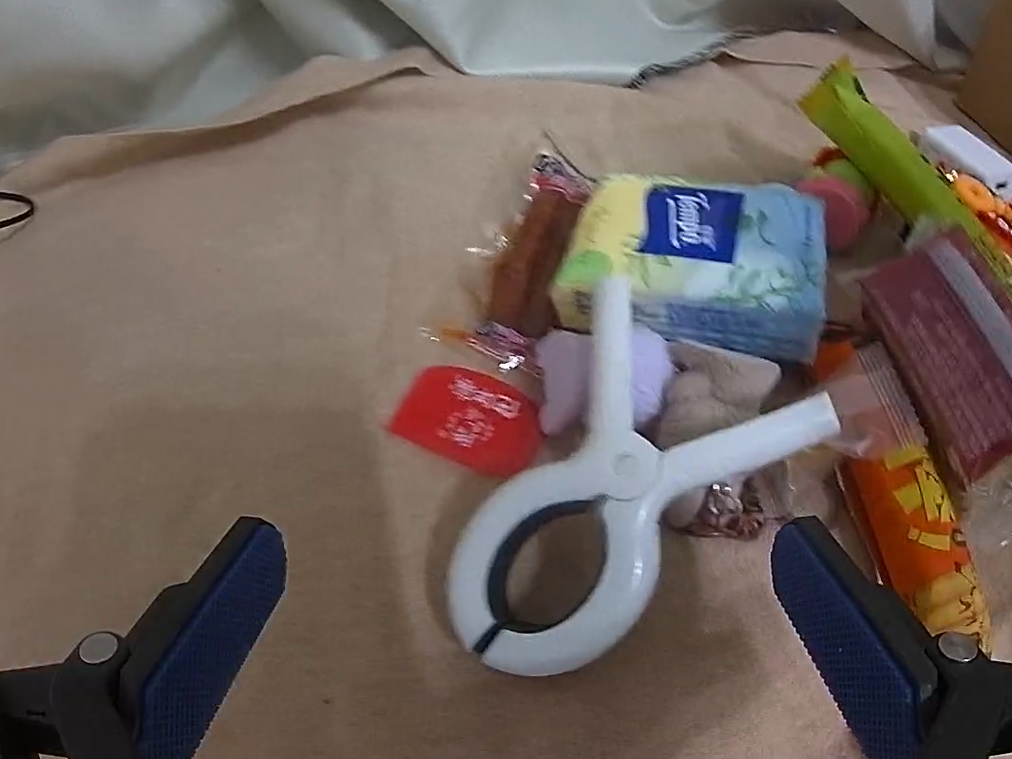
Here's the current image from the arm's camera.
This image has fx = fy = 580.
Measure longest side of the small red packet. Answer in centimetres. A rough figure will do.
4 centimeters
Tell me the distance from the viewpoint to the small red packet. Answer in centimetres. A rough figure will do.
16 centimeters
